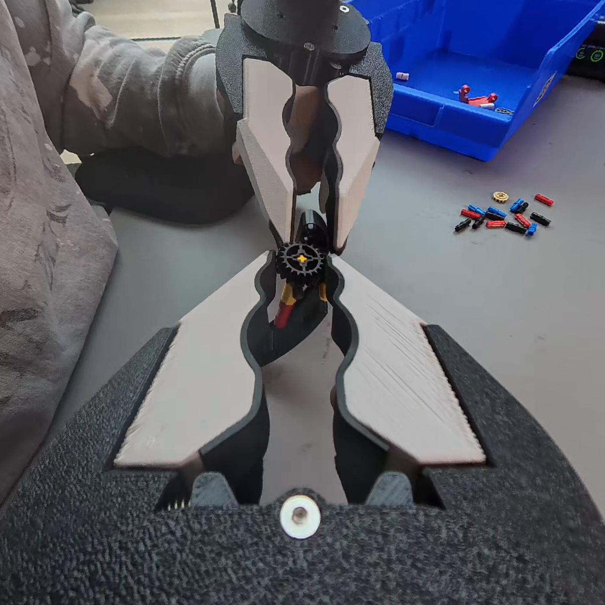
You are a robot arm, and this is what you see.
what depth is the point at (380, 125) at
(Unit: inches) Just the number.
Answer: 7
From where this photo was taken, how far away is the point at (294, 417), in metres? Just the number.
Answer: 0.21
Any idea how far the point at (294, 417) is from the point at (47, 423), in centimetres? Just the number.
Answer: 14
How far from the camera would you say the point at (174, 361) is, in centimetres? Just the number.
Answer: 8
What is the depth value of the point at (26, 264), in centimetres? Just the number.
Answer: 19
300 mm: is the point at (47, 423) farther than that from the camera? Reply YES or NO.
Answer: NO.
